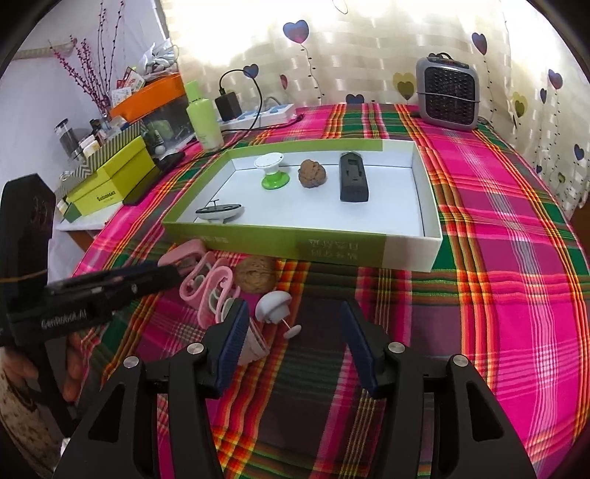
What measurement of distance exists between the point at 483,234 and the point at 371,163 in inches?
5.73

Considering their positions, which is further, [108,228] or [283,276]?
[108,228]

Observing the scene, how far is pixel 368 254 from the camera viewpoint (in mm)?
145

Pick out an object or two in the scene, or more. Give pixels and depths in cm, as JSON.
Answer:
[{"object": "block", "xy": [353, 178], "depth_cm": 19.8}, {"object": "walnut", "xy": [312, 174], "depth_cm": 21.7}, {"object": "small stand", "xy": [271, 171], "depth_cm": 23.6}, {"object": "small heater", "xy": [447, 94], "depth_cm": 24.6}, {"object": "bottle", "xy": [203, 118], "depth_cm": 35.3}, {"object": "box", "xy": [331, 251], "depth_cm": 15.4}]

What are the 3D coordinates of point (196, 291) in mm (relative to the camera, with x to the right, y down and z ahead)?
(-74, 34, 159)

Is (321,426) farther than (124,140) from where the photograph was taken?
No

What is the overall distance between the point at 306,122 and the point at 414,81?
0.299 metres

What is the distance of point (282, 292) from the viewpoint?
0.139 m

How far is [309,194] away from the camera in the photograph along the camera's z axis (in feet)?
0.748

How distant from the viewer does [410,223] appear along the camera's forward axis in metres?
0.172

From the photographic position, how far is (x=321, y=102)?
491mm

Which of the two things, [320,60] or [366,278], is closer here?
[366,278]

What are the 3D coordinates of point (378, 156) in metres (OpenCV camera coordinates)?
(0.096, -0.102, 0.227)

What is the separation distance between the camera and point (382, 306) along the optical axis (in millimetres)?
135

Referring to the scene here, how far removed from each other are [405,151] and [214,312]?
0.242 m

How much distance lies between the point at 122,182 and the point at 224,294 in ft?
1.442

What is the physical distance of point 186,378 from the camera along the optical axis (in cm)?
5.7

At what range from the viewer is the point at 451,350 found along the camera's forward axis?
102 millimetres
